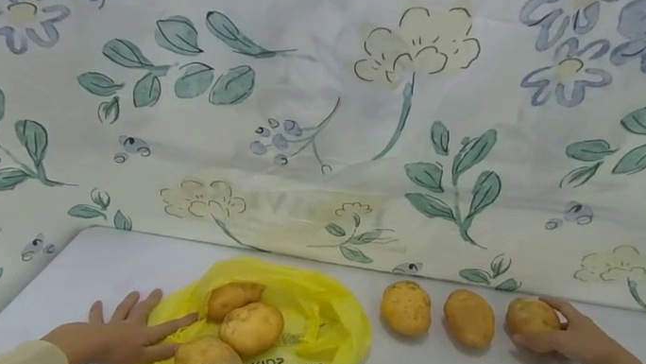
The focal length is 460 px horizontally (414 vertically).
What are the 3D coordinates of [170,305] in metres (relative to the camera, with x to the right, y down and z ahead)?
(-0.210, 0.189, 0.621)

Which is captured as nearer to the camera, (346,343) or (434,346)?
(346,343)

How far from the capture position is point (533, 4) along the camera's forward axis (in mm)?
449

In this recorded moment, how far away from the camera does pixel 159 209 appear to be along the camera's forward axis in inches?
27.72

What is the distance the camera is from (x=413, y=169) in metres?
0.583

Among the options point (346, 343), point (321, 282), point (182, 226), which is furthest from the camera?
point (182, 226)

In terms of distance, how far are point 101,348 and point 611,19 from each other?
654 millimetres

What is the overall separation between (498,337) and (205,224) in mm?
469

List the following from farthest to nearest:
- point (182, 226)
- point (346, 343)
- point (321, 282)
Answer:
point (182, 226), point (321, 282), point (346, 343)

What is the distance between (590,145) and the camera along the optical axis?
1.823 ft

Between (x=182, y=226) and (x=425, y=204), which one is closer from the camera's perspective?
(x=425, y=204)

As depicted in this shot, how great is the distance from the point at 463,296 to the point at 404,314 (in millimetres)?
100

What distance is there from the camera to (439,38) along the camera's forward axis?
49.8cm

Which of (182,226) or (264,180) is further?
(182,226)

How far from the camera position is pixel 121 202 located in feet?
2.339

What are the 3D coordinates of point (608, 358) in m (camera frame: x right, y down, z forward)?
(0.323, 0.221, 0.514)

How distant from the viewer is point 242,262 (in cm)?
62.6

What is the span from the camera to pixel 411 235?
66.3cm

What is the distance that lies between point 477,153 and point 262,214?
1.034 ft

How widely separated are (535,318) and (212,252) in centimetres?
49.8

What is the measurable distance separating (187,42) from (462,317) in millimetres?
520

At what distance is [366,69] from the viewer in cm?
52.9

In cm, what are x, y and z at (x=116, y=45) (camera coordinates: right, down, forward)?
(-24.4, -17.8, 54.6)
